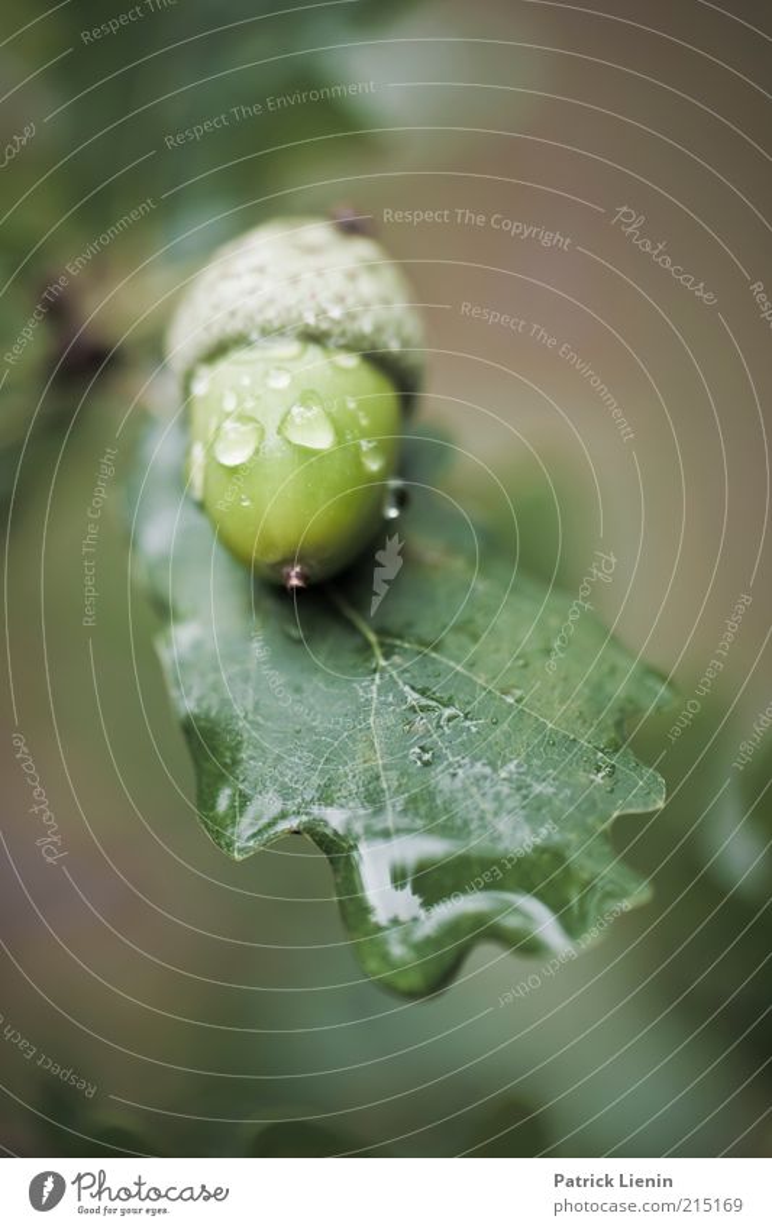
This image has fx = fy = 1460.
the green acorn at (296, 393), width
0.014 m
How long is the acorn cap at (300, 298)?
0.015 m
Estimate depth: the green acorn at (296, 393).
0.088 m
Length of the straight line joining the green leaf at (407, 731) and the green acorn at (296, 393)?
0.022 m
